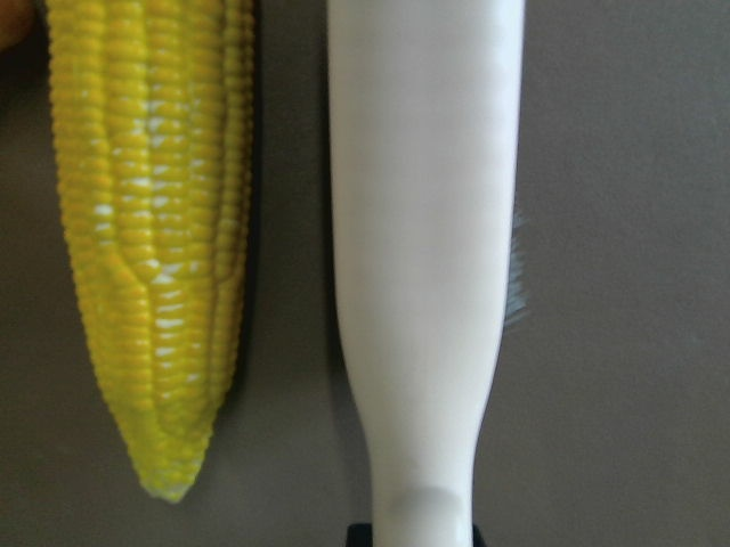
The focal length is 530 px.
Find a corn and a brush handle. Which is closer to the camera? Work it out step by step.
Corn: pixel (153, 74), depth ≈ 11.6 cm
Brush handle: pixel (424, 71), depth ≈ 8.9 cm
Comparison: 8.9 < 11.6
Closer: brush handle
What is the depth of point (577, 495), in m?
0.171
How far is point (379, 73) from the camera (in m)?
0.092
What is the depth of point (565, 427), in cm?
16.9
